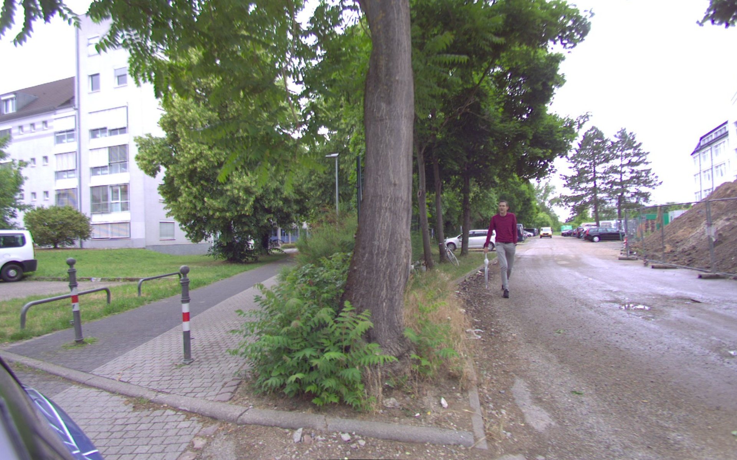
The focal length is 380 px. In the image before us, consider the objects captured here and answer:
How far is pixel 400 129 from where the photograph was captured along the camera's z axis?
136 inches

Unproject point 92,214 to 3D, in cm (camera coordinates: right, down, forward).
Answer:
(-2276, -118, 3226)

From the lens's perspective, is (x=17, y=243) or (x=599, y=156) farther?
(x=599, y=156)

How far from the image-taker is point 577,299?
747 centimetres

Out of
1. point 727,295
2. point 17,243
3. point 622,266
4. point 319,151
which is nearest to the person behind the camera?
point 319,151

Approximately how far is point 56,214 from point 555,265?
32148 millimetres

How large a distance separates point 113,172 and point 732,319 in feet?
123

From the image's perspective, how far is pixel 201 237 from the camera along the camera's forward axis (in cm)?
1862

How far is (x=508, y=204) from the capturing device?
8.22m

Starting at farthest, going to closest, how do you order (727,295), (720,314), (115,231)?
(115,231) → (727,295) → (720,314)

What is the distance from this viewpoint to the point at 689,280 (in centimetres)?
953

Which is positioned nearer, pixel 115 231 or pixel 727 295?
pixel 727 295

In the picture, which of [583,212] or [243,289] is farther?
[583,212]

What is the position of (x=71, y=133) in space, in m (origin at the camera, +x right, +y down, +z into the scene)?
(-26.86, -8.58, 35.37)

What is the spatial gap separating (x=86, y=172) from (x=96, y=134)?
7100 mm

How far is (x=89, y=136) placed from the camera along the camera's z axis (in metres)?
32.4

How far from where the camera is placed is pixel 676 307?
6.54 metres

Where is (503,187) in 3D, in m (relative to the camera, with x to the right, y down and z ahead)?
(7.32, -2.07, 19.93)

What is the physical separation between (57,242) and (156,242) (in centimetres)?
639

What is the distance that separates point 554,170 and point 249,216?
14527 millimetres

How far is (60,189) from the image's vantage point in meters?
33.3

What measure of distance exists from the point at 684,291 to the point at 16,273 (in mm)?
21037

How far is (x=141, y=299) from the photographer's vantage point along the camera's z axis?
807 cm
